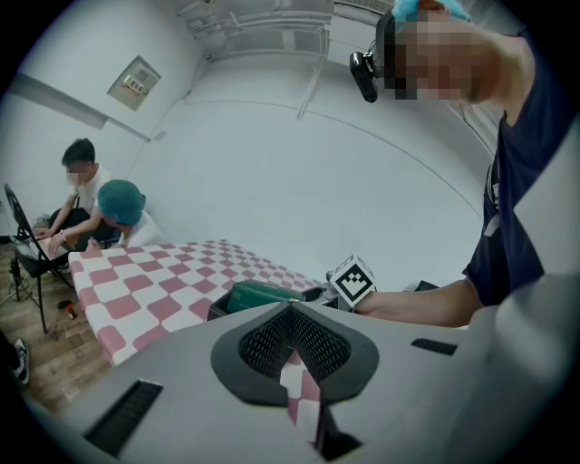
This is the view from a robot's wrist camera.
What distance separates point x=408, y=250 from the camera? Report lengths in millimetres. 959 millimetres
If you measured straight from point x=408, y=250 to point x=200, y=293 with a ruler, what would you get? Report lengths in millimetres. 1441 millimetres
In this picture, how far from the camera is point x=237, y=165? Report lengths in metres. 1.089 metres
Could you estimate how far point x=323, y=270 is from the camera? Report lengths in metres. 1.038 metres
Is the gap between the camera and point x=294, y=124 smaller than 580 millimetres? no
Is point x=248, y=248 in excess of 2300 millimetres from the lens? no
